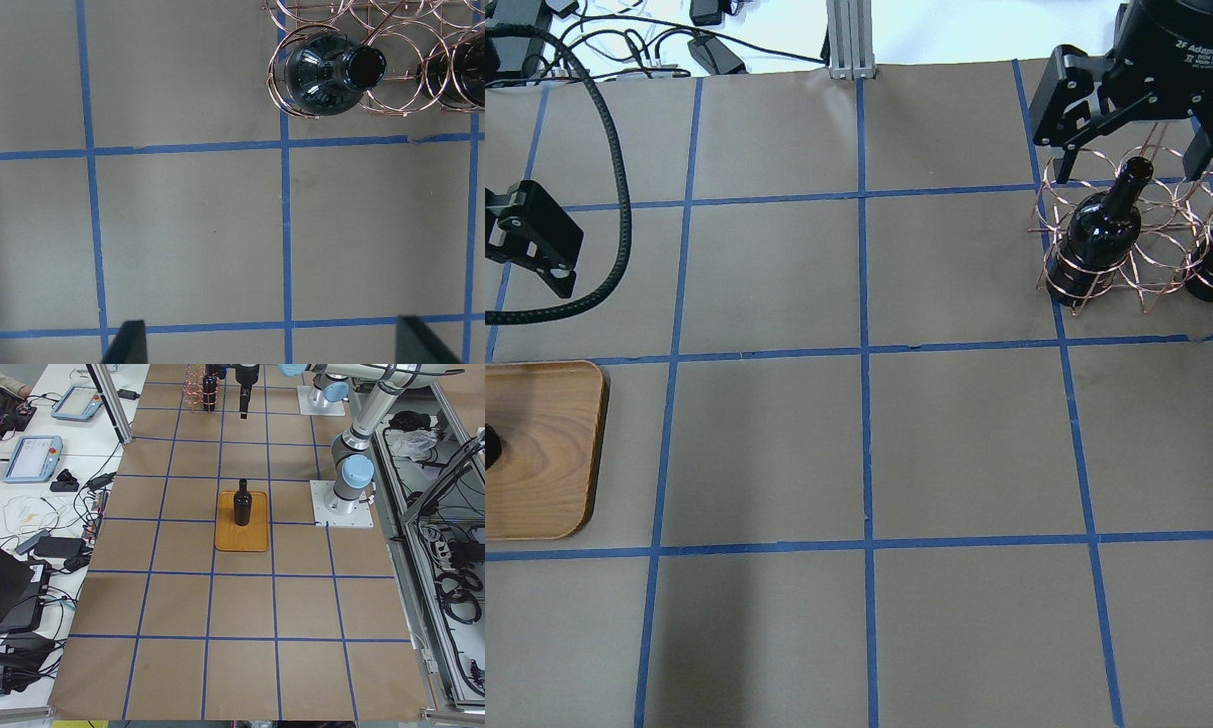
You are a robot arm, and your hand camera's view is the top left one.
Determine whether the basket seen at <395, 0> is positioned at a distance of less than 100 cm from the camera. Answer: yes
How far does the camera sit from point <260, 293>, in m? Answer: Somewhere near 0.544 m.
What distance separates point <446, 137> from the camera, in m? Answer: Around 0.519 m.
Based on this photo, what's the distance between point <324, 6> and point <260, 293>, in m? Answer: Best guess: 0.370 m.
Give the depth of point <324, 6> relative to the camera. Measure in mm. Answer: About 494 mm.
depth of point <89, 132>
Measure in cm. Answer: Depth: 51.4 cm.
